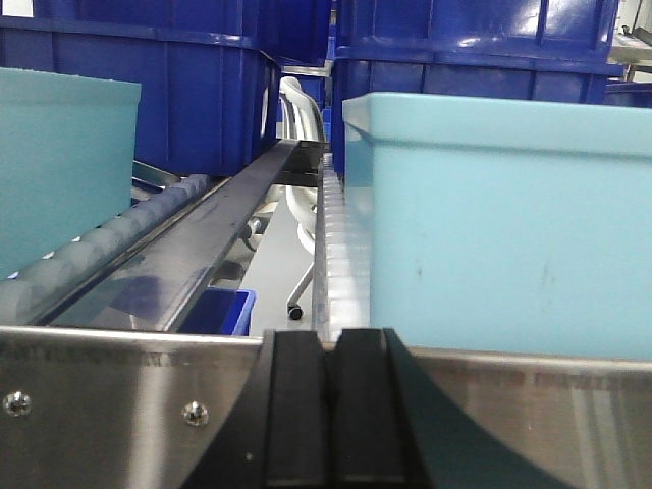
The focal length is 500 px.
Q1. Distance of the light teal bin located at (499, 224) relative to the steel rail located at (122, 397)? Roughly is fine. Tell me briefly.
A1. Straight line: 15 centimeters.

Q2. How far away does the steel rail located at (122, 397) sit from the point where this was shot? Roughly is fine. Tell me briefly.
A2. Approximately 18 centimeters.

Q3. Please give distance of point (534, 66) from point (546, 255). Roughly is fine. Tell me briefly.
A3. Looks like 50 centimeters.

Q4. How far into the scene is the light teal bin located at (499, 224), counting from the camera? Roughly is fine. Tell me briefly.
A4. 19 centimeters or so.

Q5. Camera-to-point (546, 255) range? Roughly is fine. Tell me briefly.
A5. 19 centimeters.

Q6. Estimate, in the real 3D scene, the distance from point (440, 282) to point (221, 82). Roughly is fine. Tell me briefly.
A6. About 50 centimeters apart.

